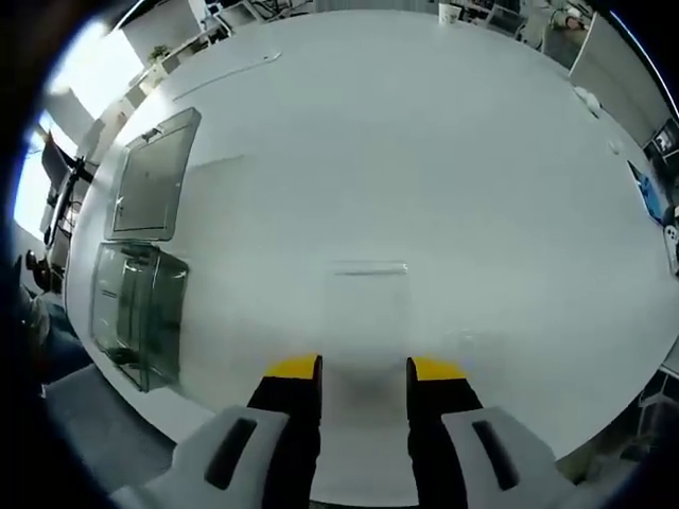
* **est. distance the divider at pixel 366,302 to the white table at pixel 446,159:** 14 centimetres.
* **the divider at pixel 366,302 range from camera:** 14 centimetres.
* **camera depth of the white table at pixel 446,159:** 17 centimetres.
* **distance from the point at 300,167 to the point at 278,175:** 2 centimetres.
